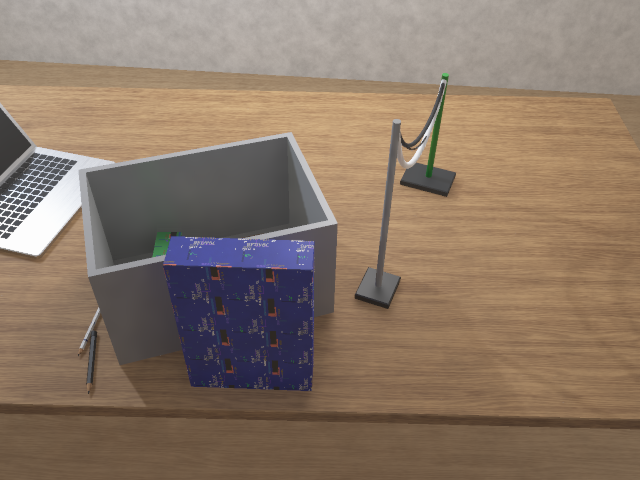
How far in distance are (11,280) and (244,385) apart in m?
0.515

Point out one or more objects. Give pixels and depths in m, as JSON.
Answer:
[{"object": "box", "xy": [244, 311], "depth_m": 0.905}]

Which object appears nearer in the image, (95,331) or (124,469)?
(95,331)

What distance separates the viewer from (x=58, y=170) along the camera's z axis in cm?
142.5

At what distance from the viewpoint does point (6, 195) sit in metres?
1.362

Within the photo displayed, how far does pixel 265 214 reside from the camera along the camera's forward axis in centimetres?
128.7

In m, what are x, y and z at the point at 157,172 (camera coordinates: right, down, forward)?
(-0.289, -0.120, 1.137)

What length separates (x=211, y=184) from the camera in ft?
3.914

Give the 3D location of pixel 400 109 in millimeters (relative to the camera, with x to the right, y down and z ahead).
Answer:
(206, -334, 1640)

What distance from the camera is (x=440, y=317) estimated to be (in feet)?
3.793

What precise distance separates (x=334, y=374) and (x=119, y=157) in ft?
2.506

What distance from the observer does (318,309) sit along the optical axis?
1.142m

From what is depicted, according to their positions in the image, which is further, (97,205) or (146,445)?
(146,445)

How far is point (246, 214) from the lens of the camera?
4.169 ft

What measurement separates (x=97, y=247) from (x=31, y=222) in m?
0.372

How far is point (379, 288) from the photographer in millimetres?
1184

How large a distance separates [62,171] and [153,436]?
3.002 ft

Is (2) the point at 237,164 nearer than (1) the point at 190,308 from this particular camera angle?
No
